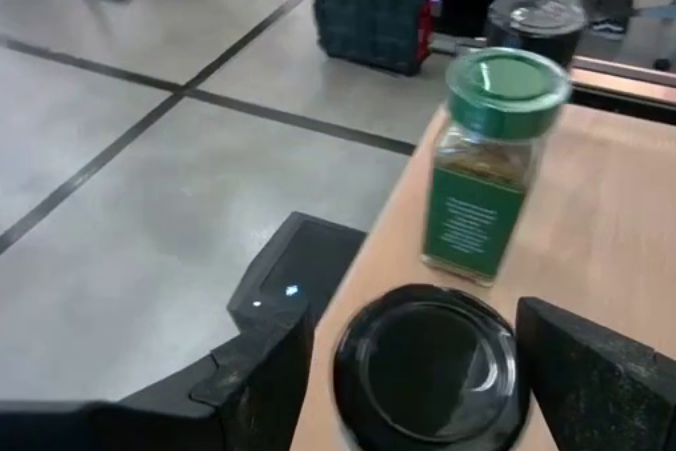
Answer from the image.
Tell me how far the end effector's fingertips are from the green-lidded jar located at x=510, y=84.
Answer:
0.098 m
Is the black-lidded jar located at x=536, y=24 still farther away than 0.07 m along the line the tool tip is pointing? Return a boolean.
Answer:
true
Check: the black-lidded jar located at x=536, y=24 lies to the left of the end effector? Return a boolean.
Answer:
false
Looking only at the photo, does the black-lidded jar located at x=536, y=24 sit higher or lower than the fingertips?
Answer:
higher
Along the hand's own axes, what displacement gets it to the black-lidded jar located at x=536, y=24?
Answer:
right 0.062 m, up 0.081 m, forward 0.114 m
